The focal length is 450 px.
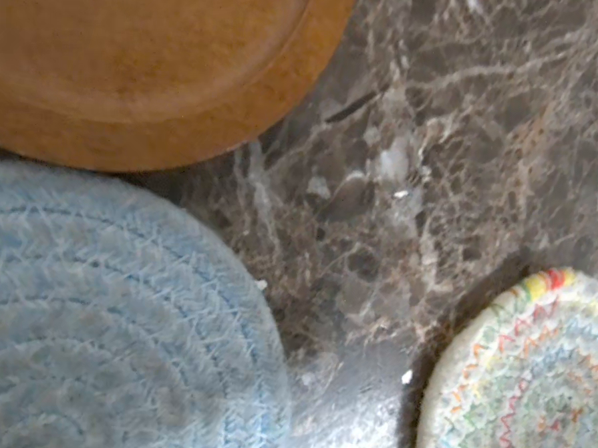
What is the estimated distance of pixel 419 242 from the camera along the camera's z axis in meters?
0.133

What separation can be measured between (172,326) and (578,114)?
148mm

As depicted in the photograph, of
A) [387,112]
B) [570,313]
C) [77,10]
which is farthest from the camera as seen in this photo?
[570,313]

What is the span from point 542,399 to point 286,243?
106 millimetres

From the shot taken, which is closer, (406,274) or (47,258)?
(47,258)

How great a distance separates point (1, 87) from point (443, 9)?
112mm

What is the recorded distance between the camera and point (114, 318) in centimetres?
9.7

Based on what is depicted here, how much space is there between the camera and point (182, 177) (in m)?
0.106

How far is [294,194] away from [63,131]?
53mm

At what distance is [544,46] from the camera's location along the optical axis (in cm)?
14.8

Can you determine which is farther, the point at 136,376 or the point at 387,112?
the point at 387,112

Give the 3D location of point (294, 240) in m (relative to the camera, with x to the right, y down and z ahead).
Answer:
(-0.001, 0.004, 0.117)

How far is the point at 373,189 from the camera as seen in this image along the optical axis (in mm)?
126

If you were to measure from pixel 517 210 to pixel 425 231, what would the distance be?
0.038 m

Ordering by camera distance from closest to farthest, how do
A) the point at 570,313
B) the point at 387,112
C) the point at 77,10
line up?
the point at 77,10 < the point at 387,112 < the point at 570,313

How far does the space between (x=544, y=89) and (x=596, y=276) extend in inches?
2.73

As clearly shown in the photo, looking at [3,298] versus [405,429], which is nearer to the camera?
[3,298]

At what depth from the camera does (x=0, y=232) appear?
89mm

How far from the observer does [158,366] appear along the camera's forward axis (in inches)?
3.94

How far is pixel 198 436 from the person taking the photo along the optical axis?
10.4cm

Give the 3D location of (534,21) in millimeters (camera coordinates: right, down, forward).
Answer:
(75, -60, 145)

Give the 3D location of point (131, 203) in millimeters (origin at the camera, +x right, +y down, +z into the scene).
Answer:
(-35, -4, 97)

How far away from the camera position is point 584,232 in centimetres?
16.1
